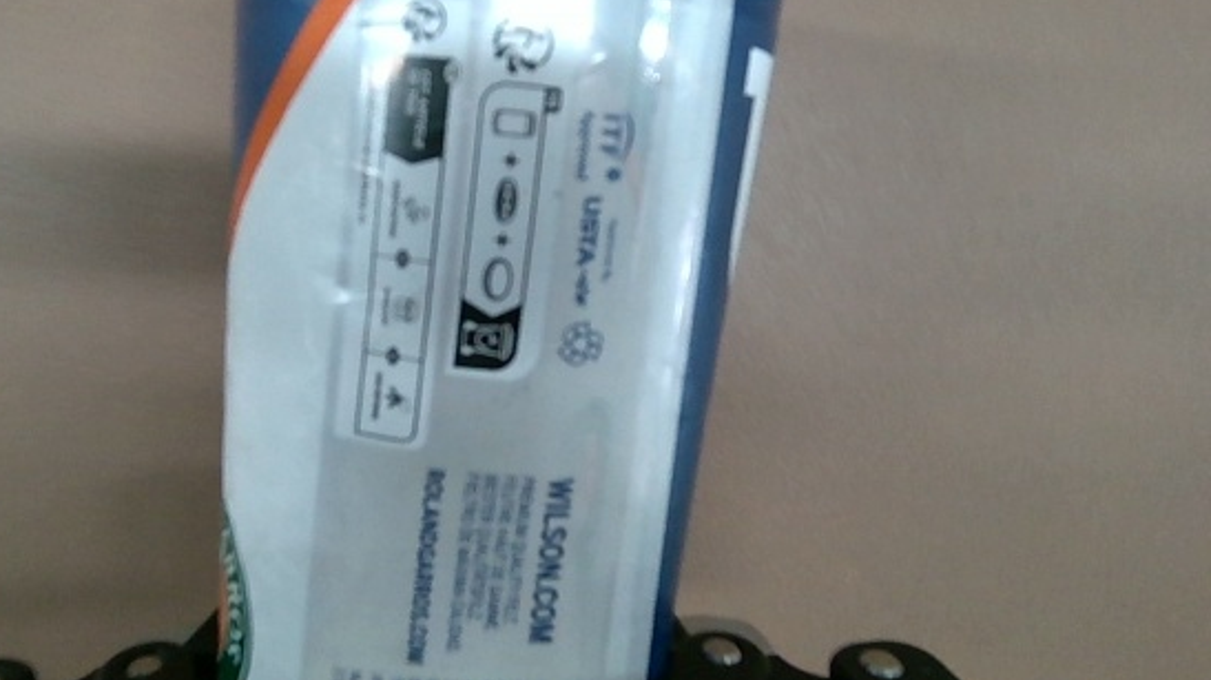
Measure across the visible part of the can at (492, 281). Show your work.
True span ≈ 5.7 cm
Edges: (228, 276), (726, 287)
Apparent span = √((726 − 228)² + (287 − 276)²) = 498 px
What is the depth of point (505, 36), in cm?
8.8
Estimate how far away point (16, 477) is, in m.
0.203
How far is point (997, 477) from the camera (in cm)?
20.6
